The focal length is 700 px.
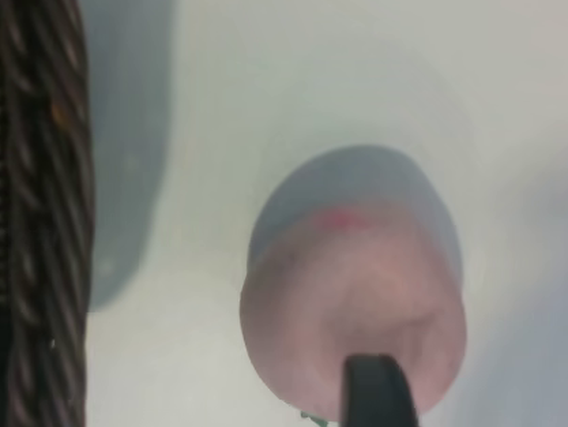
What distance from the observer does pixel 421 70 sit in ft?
0.820

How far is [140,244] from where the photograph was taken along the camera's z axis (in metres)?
0.260

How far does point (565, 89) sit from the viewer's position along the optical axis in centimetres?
25.2

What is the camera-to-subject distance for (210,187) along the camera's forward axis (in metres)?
0.256

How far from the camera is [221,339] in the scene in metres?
0.269

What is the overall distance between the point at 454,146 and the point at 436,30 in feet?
0.136

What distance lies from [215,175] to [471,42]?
0.101 metres

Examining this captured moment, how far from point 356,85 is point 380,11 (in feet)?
0.087

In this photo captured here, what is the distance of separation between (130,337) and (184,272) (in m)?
0.034

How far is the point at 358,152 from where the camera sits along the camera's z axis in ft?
0.836

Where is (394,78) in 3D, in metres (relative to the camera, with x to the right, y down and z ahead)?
(0.039, -0.048, 0.250)

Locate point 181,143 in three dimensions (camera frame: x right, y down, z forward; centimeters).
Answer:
(-3.7, -2.5, 25.3)

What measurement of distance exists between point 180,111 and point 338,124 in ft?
0.188

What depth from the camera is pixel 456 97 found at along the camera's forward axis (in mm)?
252

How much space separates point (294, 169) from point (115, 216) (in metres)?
0.069

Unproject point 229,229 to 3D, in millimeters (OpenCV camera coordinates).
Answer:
(-20, 6, 260)

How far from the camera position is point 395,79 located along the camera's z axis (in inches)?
9.85

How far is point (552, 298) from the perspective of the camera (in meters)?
0.268
